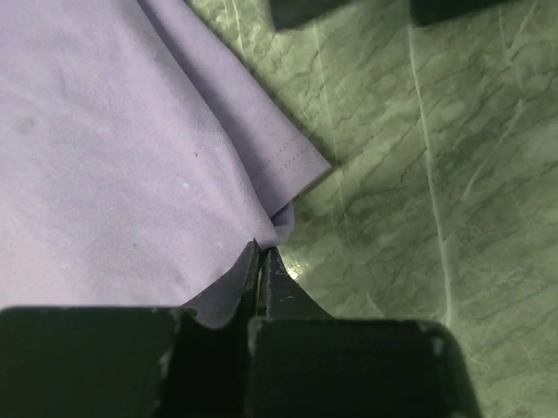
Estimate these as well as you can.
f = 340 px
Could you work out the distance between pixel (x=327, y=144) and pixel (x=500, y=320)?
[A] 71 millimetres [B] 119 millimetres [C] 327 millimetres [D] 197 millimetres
[B] 119 millimetres
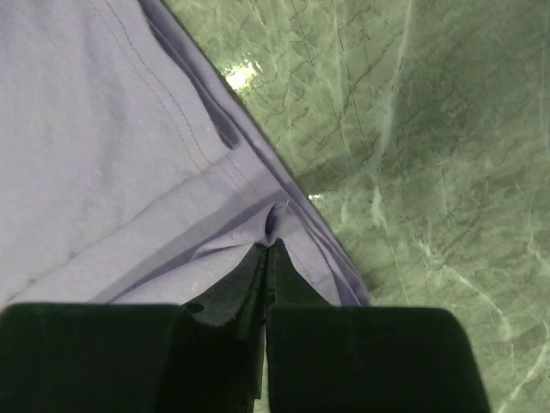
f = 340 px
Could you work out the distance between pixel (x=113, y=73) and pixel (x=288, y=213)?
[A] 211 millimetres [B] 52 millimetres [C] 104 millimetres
[C] 104 millimetres
